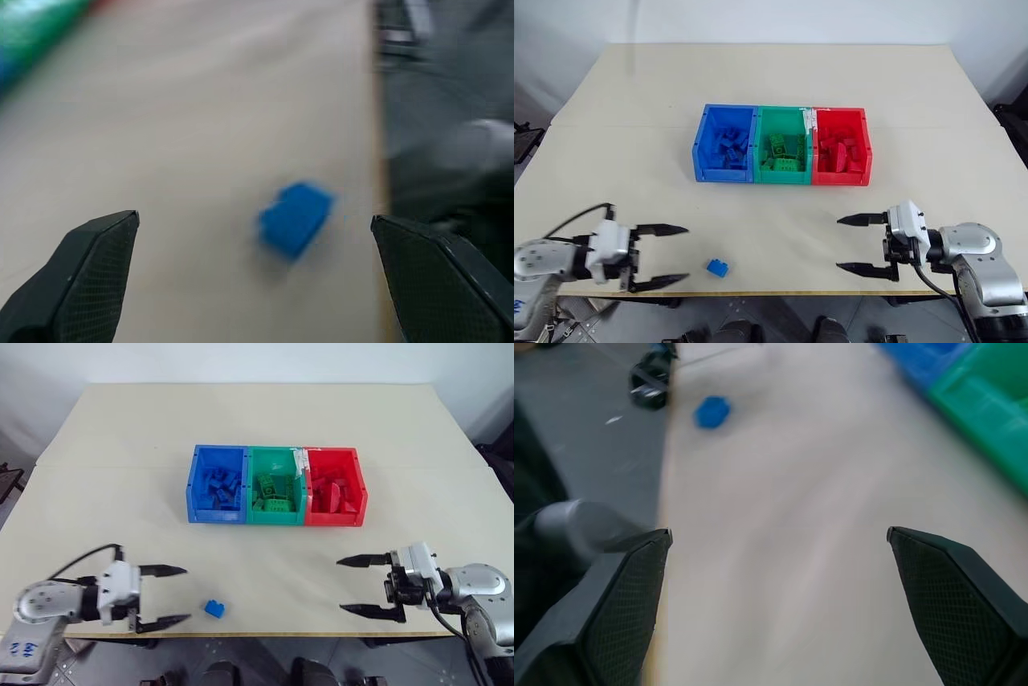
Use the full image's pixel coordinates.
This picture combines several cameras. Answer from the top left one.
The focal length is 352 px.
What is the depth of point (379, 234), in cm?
9.9
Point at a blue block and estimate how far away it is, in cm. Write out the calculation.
Pixel: (295, 218)
Edges: (269, 247), (316, 187)
Apparent span = √((316 - 269)² + (247 - 187)²) = 76 px
Physical span ≈ 3.5 cm
Depth = focal length · physical span / apparent span = 352 · 3.5 / 76 = 16.2 cm
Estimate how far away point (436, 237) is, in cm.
7.6
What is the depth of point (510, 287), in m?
0.062
